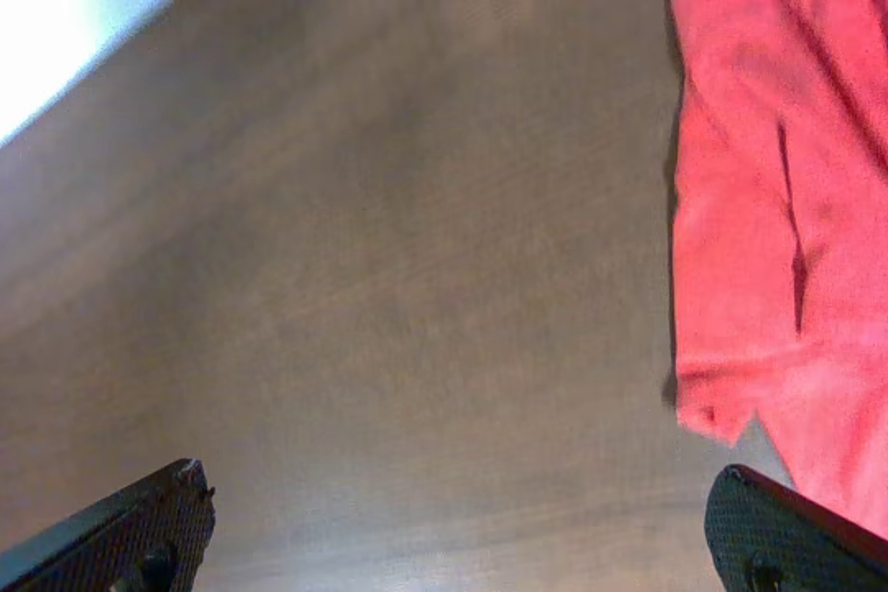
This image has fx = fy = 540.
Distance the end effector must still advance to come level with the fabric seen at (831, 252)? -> around 14.6cm
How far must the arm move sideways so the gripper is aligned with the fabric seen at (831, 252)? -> right: 16.1cm
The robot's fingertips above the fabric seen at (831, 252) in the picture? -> no
